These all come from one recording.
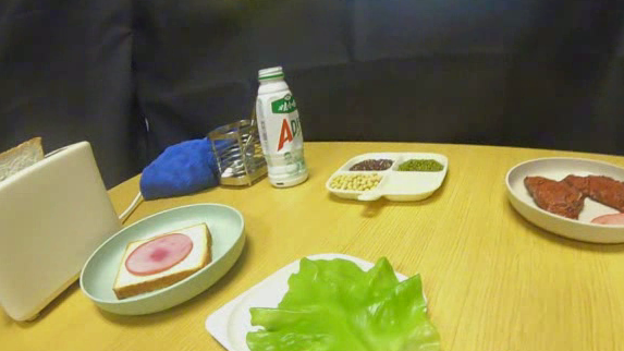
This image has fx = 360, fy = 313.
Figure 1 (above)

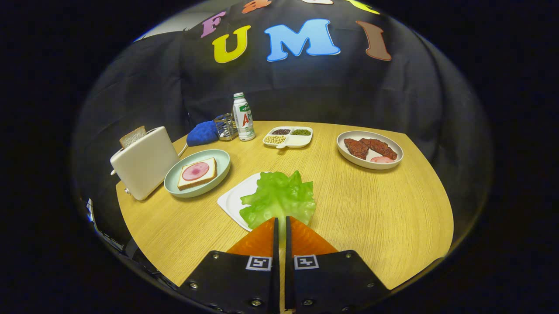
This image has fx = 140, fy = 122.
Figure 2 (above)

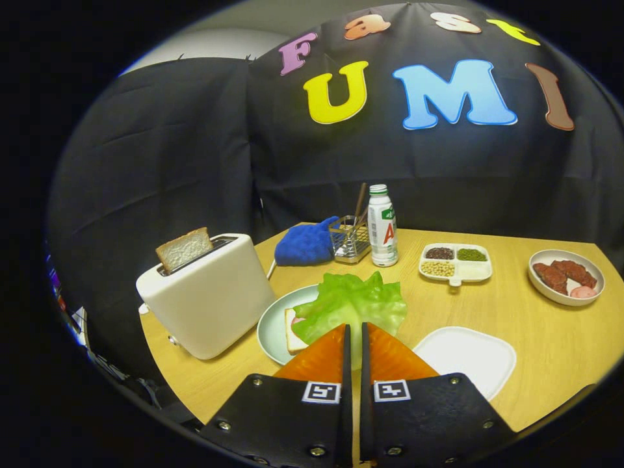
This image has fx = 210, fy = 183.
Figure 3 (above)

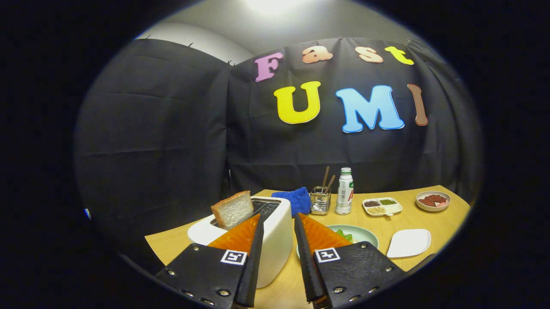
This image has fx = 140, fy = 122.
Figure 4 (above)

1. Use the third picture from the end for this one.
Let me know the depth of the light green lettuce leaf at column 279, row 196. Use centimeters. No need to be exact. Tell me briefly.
Depth: 18cm.
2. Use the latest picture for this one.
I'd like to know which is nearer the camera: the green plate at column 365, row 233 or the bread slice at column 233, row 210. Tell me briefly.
The bread slice is nearer the lens.
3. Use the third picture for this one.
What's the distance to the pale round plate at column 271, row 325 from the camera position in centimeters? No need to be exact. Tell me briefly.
Close to 33cm.
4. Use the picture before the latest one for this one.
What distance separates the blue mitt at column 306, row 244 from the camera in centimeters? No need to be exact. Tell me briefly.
Around 57cm.
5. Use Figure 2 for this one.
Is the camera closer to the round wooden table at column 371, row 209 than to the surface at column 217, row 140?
yes
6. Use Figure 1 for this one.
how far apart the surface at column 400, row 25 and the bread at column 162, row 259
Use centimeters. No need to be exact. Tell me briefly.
approx 62cm
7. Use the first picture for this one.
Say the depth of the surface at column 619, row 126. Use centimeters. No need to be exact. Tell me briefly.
49cm.
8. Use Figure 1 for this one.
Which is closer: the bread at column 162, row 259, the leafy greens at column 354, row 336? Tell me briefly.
It's the leafy greens.
